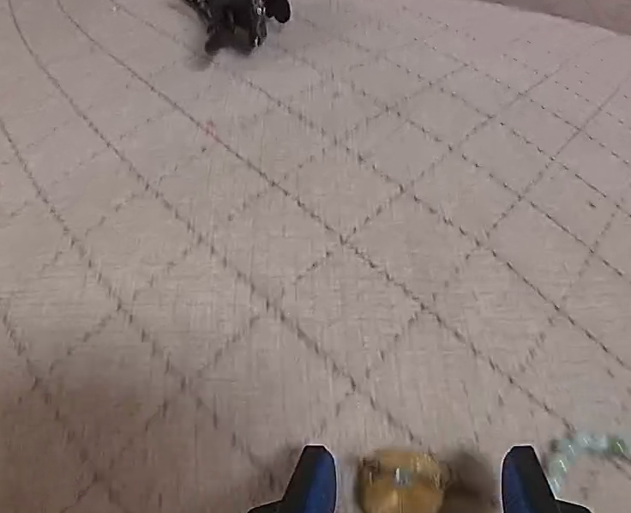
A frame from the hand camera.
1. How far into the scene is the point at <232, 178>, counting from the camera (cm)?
18.9 cm
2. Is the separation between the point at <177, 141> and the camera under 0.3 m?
Yes
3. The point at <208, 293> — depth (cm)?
15.6 cm
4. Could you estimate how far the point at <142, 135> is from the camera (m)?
0.206 m
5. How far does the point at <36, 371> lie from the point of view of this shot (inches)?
5.4 in
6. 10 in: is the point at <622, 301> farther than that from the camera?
No
